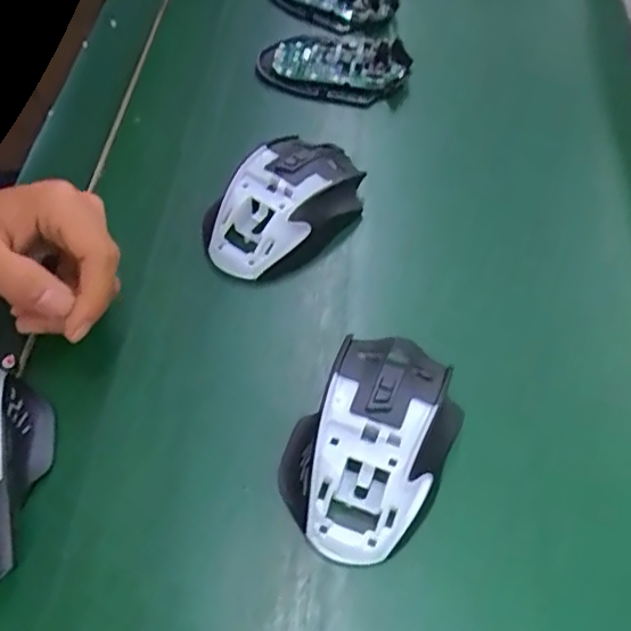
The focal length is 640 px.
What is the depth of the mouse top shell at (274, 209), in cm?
40.6
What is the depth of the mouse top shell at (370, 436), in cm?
32.2
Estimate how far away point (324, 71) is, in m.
0.493
